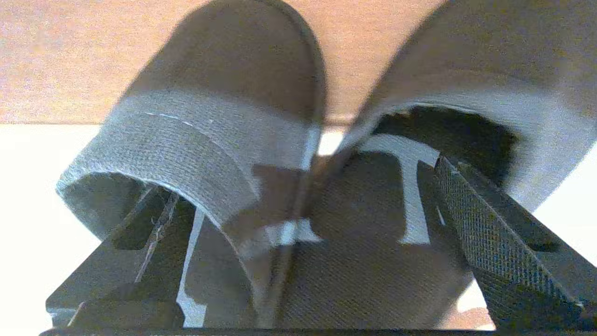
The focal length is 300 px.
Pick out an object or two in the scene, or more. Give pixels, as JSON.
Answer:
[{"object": "slippers", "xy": [219, 130]}]

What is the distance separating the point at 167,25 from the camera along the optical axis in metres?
0.19

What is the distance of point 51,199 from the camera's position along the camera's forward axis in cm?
16.3

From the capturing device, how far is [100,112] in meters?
0.18

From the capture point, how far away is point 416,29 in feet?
0.58

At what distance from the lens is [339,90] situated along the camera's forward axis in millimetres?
175

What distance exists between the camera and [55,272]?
153 millimetres
